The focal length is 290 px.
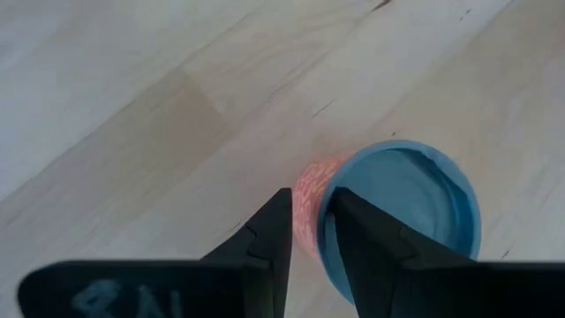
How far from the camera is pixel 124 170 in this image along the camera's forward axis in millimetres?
138

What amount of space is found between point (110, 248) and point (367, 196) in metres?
0.120

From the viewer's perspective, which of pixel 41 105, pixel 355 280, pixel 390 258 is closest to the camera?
pixel 390 258

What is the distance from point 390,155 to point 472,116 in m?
0.098

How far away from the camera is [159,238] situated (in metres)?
0.138

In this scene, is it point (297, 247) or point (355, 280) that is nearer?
point (355, 280)

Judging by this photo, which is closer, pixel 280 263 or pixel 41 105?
pixel 280 263

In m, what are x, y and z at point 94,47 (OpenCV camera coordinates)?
(-0.092, -0.054, 0.139)

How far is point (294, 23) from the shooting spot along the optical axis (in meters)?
0.158

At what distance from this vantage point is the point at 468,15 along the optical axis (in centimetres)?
17.8

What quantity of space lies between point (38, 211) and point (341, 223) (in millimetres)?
136

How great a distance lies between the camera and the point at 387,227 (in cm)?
7.3

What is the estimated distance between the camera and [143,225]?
0.138 m

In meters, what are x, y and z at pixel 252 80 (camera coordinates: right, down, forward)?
(-0.015, -0.041, 0.151)

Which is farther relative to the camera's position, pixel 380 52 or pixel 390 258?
pixel 380 52

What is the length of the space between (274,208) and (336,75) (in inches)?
3.98

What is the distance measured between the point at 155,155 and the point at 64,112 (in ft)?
0.152

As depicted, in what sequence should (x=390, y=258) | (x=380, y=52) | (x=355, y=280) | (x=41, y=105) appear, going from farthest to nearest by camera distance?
(x=380, y=52)
(x=41, y=105)
(x=355, y=280)
(x=390, y=258)

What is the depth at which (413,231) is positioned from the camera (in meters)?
0.071

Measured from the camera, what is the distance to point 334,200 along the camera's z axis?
0.102 m

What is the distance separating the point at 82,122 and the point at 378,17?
169 millimetres

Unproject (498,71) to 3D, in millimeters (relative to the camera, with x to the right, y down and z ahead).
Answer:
(138, -55, 179)

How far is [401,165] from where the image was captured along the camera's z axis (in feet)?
0.378
